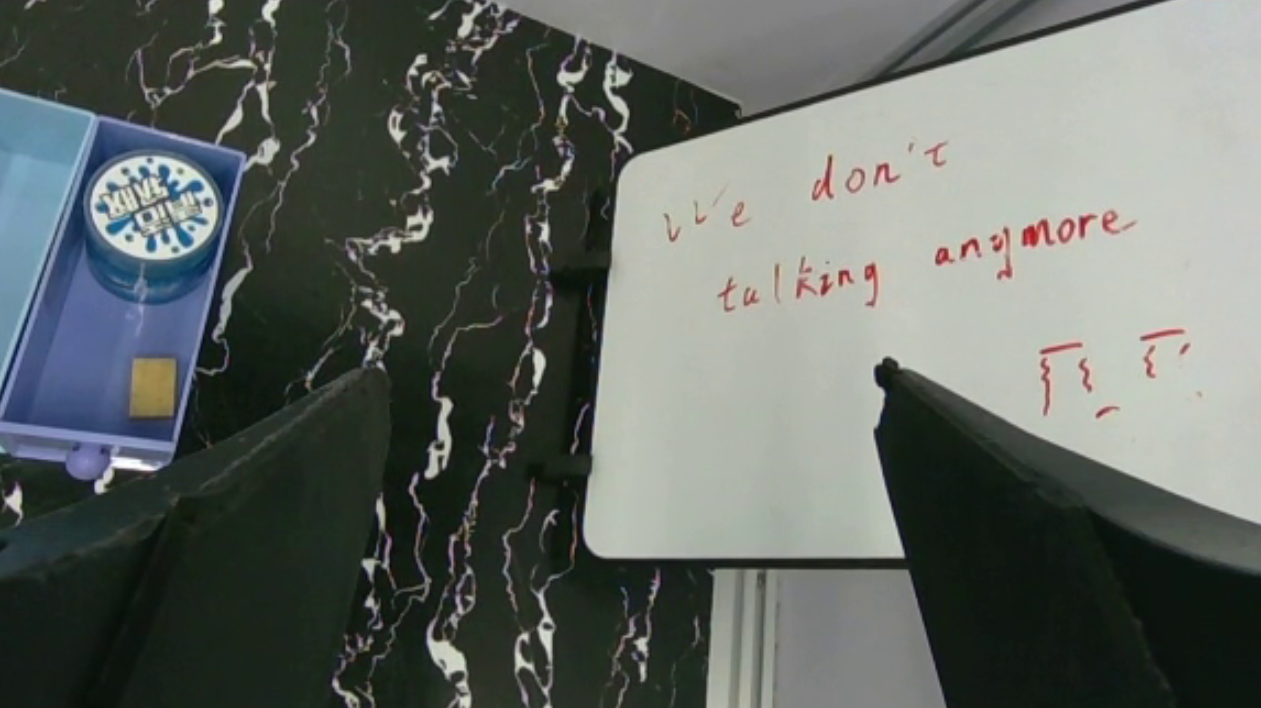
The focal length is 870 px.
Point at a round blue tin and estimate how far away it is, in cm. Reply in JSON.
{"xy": [155, 209], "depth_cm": 44.1}
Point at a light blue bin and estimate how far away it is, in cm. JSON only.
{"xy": [3, 155], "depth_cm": 47.9}
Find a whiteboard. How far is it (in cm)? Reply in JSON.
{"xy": [1108, 183], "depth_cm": 43.9}
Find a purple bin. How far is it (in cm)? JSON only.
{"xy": [71, 370], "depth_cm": 45.9}
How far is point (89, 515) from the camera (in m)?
0.09
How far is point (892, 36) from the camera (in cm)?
66.6
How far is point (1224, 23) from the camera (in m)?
0.43
